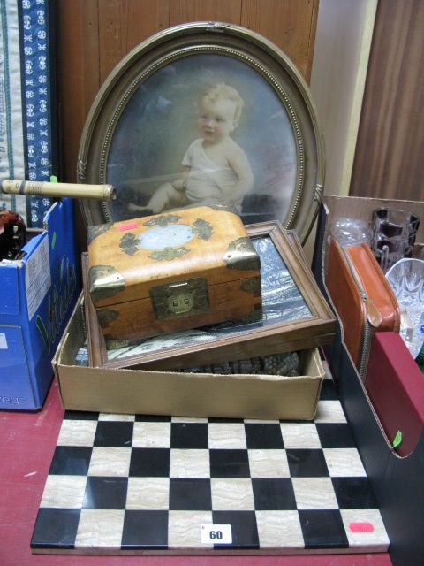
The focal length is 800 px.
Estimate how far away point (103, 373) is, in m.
1.124
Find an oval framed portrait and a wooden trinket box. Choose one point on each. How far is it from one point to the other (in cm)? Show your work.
Oval framed portrait: at (205, 130), depth ≈ 131.8 cm
Wooden trinket box: at (171, 273), depth ≈ 110.3 cm
Offset in the image plane ≈ 24.2 cm
Depth offset = 131.8 − 110.3 = 21.5 cm
Straight-line distance = √(offset in the image plane² + depth offset²) = √(24.2² + 21.5²) = 32.4 cm
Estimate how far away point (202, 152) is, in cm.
133.4
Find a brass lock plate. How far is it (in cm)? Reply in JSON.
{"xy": [180, 299], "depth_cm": 112.1}
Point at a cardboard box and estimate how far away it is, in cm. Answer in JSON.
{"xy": [183, 387], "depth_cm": 113.5}
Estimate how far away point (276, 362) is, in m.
1.202
